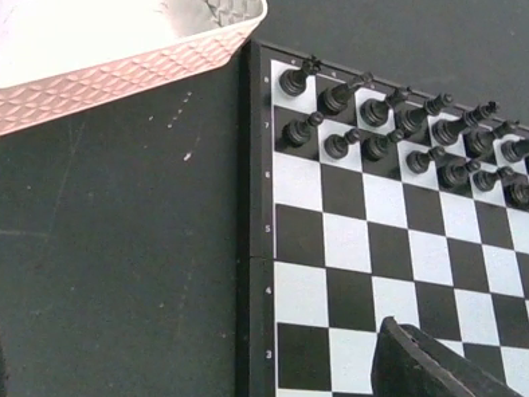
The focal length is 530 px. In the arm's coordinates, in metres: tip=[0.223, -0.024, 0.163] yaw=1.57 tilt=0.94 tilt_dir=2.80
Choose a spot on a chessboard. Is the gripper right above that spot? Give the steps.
Chessboard: pixel (408, 205)
Going straight down, the gripper lands at: (46, 379)
Offset right in the picture ≈ 0.209 m
Offset up in the picture ≈ 0.105 m
Picture right, in the arm's axes = (cos(yaw), sin(yaw)) = (cos(1.57), sin(1.57)) = (0.001, 1.000)
Picture up, in the arm's axes = (-sin(yaw), cos(yaw)) = (-1.000, 0.001)
Move = offset right × picture right + offset up × picture up = 0.209 × (0.001, 1.000) + 0.105 × (-1.000, 0.001) = (-0.105, 0.209) m
New position = tip + move = (0.223, -0.024) + (-0.105, 0.209) = (0.118, 0.185) m
Distance to move = √((-0.105)² + 0.209²) = 0.234 m
Lined up (within 0.02 m)? 0.234 ≥ 0.02, so no
